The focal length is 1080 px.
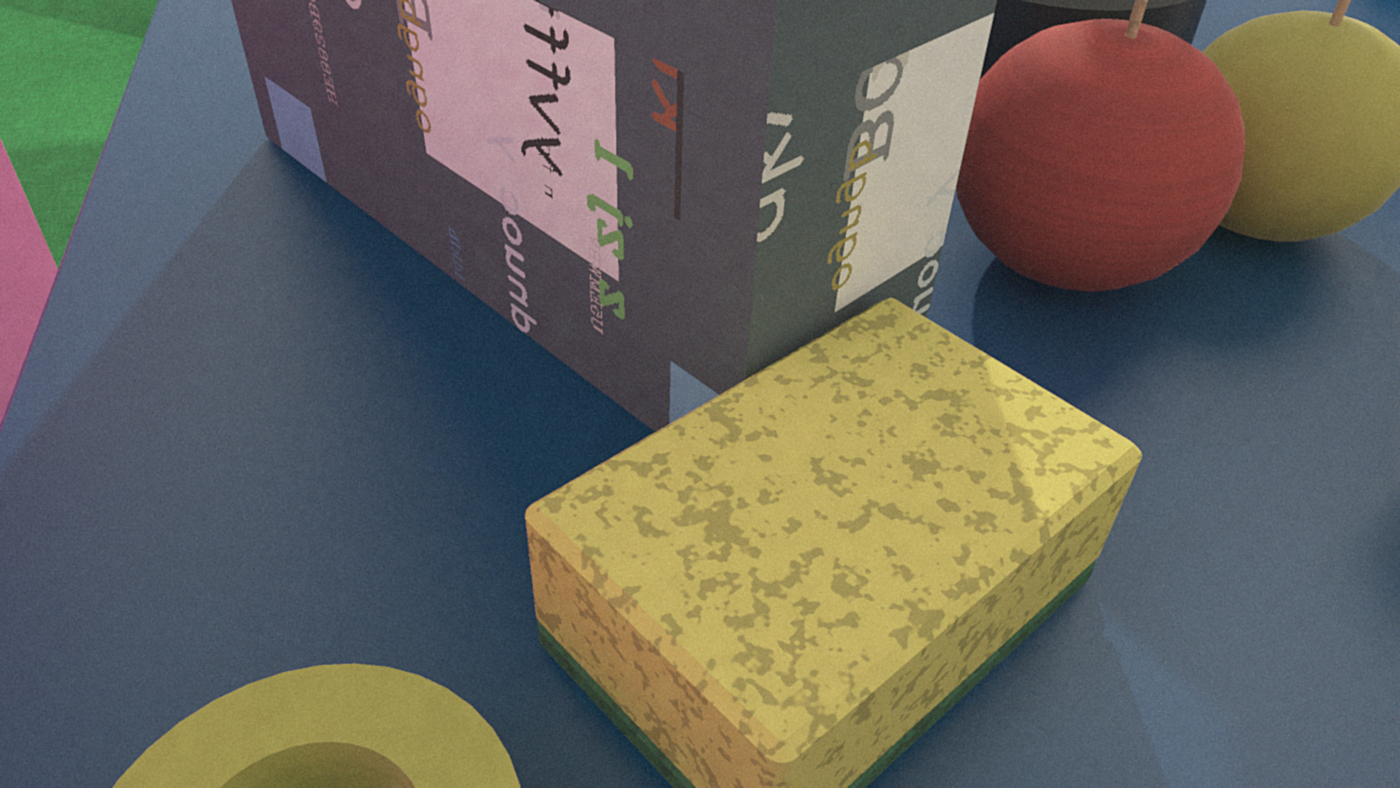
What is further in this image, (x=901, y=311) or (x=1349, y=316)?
(x=1349, y=316)

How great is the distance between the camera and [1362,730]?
0.180 m

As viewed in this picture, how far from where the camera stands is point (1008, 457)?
17.7 centimetres

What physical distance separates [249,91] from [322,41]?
0.093 m

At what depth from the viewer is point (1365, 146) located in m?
0.255

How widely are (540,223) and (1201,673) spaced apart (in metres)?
0.151

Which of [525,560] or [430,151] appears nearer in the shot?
[525,560]

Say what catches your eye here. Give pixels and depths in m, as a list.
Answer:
- sponge (823, 554): 0.160 m

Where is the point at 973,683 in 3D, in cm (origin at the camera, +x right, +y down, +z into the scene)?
(4.6, 4.9, 18.1)

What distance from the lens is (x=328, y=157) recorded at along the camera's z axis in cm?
28.8

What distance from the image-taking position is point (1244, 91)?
0.262m

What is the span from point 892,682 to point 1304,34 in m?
0.208

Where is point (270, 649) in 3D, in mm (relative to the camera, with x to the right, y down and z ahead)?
(-74, 44, 185)

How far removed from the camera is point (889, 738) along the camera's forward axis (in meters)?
0.163

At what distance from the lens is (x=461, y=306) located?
0.848 feet

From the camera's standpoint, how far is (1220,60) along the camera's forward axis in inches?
10.65

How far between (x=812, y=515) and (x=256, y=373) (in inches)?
5.43
